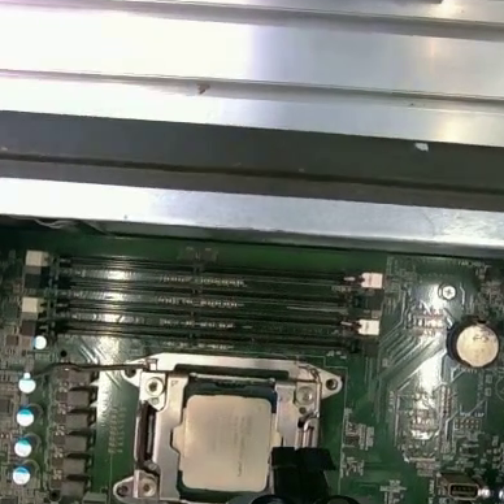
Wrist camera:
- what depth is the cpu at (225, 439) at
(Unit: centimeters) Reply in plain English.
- The cpu at (225, 439) sits 23.6 cm from the camera.
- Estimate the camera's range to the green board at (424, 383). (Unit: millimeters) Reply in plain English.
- Measured from the camera, the green board at (424, 383) is 247 mm away.
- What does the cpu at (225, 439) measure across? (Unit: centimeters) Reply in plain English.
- The span of the cpu at (225, 439) from edge to edge is 4.6 cm.
